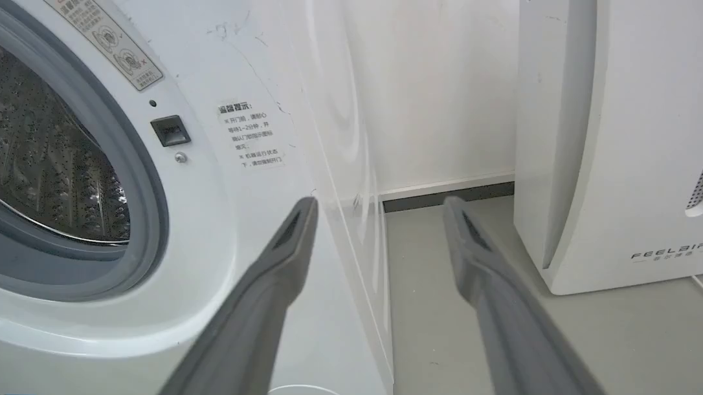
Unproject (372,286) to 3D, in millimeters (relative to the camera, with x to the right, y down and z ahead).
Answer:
(30, 125, 449)

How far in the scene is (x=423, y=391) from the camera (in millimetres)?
501

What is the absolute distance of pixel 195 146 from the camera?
255 millimetres

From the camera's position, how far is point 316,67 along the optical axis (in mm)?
312

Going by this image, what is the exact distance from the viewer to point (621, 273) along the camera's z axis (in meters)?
0.51

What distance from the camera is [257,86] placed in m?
0.21

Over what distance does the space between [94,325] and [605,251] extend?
734 millimetres

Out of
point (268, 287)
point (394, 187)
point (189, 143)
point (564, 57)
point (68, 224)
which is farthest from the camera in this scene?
point (394, 187)

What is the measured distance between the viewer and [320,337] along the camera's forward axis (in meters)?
0.35

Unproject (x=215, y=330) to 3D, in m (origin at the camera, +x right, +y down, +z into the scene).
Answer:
(-0.028, 0.027, 0.068)

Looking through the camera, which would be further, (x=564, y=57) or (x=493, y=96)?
(x=493, y=96)

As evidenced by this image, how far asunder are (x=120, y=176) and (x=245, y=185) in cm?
11.1

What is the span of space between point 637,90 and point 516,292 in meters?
0.41

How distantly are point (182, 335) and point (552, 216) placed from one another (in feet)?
1.81

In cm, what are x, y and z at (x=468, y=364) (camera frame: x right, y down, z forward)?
(19.4, 27.7, 51.6)

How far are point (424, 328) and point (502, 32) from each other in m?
0.61

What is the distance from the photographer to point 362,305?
1.158 feet

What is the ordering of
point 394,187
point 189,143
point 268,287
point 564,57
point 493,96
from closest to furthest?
point 268,287, point 189,143, point 564,57, point 493,96, point 394,187

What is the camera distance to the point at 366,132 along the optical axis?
716 millimetres

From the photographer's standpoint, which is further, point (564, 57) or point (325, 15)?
point (325, 15)

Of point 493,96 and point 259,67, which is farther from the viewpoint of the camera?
point 493,96

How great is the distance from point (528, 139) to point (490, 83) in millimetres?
219

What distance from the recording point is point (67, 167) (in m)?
0.51
